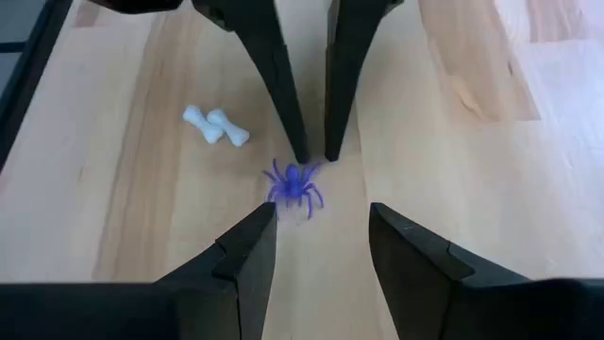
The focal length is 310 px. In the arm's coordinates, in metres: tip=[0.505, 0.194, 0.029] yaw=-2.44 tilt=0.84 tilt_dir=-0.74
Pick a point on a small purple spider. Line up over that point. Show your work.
Small purple spider: at (293, 187)
Spot straight below the gripper: (332, 239)
Gap right in the image: about -0.018 m
Gap up in the image: about 0.024 m
Image right, in the arm's axes = (cos(yaw), sin(yaw)) = (cos(-2.44), sin(-2.44)) = (-0.764, -0.645)
Image up, in the arm's axes = (-sin(yaw), cos(yaw)) = (0.645, -0.764)
Move = gap right * image right + gap up * image up = -0.018 * (-0.764, -0.645) + 0.024 * (0.645, -0.764) = (0.029, -0.007) m
New position = tip + move = (0.505, 0.194) + (0.029, -0.007) = (0.534, 0.187) m
Distance to move = sqrt(0.029^2 + (-0.007)^2) = 0.030 m
Already lined up (within 0.02 m)? 0.030 >= 0.02, so no
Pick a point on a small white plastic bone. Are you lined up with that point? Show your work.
Small white plastic bone: at (238, 135)
Spot straight below the gripper: (332, 239)
Gap right in the image: about -0.044 m
Gap up in the image: about 0.052 m
Image right, in the arm's axes = (cos(yaw), sin(yaw)) = (cos(-2.44), sin(-2.44)) = (-0.764, -0.645)
Image up, in the arm's axes = (-sin(yaw), cos(yaw)) = (0.645, -0.764)
Move = gap right * image right + gap up * image up = -0.044 * (-0.764, -0.645) + 0.052 * (0.645, -0.764) = (0.067, -0.011) m
New position = tip + move = (0.505, 0.194) + (0.067, -0.011) = (0.572, 0.183) m
Distance to move = sqrt(0.067^2 + (-0.011)^2) = 0.068 m
Lined up (within 0.02 m)? 0.068 >= 0.02, so no
